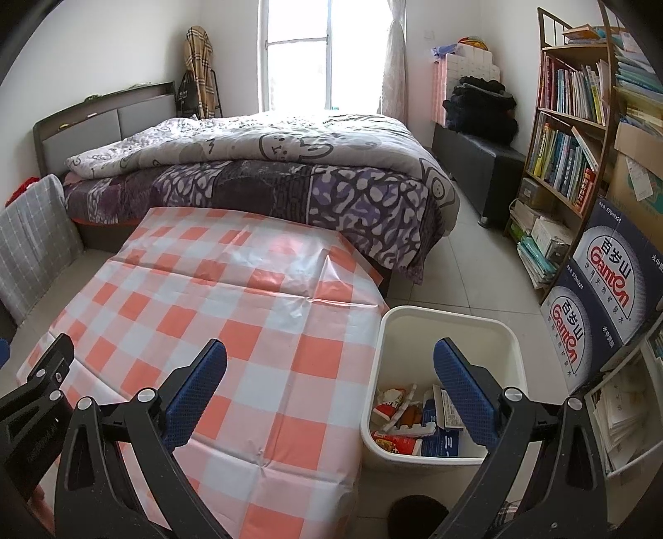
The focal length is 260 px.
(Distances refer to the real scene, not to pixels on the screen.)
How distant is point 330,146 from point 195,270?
434mm

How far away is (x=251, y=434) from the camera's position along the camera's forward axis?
0.224 metres

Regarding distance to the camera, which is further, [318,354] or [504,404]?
[318,354]

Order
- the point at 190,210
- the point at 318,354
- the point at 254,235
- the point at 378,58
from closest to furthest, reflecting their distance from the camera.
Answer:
the point at 318,354, the point at 254,235, the point at 190,210, the point at 378,58

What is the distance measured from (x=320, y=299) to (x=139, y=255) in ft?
1.401

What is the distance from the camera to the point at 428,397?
1.462 feet

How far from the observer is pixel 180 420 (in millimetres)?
62

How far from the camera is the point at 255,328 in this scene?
0.337 m

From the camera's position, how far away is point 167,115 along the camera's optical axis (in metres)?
1.674

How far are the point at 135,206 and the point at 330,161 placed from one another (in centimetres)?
68.0

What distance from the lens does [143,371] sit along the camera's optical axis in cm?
26.4

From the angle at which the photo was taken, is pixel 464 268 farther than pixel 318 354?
Yes

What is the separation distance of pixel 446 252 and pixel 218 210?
833 mm

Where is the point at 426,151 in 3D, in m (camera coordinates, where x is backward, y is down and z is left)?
(-0.669, -0.357, -0.283)

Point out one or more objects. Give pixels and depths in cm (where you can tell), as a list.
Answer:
- white trash bin [452, 324]: 35.7 cm
- bed [265, 174]: 58.3 cm
- bookshelf [572, 137]

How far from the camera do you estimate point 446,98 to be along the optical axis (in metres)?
1.453

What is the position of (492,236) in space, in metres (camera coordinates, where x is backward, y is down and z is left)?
(-1.075, -0.174, -0.797)

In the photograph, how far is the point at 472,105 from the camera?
123.6 cm
